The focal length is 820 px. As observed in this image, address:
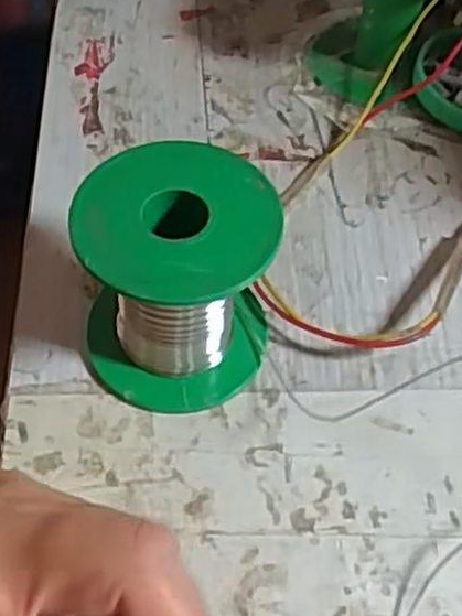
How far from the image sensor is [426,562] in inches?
10.87

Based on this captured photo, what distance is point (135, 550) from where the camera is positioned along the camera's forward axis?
0.19 meters

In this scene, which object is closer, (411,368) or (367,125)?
(411,368)

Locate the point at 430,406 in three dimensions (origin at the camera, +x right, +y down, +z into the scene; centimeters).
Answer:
(7.0, 3.4, 31.0)

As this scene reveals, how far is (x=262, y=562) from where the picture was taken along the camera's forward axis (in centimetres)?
27.3

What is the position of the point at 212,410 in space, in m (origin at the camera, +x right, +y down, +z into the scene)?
(-0.007, 0.036, 0.301)

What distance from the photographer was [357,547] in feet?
0.91

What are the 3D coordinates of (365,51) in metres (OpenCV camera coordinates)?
(0.067, -0.128, 0.403)

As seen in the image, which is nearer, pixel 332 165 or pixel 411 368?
pixel 411 368

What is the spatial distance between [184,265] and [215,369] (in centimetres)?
7.0

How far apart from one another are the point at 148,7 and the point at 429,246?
20.9 cm

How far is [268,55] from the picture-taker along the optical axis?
42.2 cm

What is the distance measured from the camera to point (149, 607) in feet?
0.62

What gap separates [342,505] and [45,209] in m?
0.17

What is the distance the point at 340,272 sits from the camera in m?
0.34

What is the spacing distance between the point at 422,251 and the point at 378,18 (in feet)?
0.40

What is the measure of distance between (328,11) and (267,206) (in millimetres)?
225

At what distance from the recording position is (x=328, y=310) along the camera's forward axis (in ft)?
1.09

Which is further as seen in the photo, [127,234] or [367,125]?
[367,125]

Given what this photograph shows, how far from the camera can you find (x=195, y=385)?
12.05 inches

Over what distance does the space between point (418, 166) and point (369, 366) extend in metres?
0.11

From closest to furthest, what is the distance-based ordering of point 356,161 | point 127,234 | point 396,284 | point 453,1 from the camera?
point 127,234 < point 396,284 < point 356,161 < point 453,1

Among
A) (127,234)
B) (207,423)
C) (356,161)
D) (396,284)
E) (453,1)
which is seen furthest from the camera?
(453,1)
